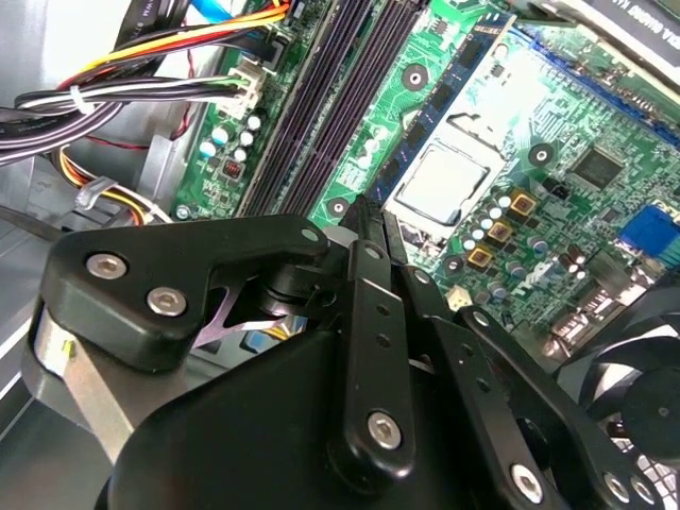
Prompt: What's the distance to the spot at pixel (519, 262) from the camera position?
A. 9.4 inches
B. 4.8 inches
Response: A.

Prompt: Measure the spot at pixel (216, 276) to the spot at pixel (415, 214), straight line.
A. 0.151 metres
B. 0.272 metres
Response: A.

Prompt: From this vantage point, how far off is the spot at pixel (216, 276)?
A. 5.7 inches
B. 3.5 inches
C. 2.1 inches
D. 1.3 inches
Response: B.

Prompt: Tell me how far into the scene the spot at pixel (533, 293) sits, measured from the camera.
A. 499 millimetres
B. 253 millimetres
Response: B.

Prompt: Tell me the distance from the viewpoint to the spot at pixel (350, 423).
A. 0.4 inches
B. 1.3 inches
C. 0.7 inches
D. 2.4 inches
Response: D.

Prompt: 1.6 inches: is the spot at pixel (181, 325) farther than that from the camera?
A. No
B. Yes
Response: B.

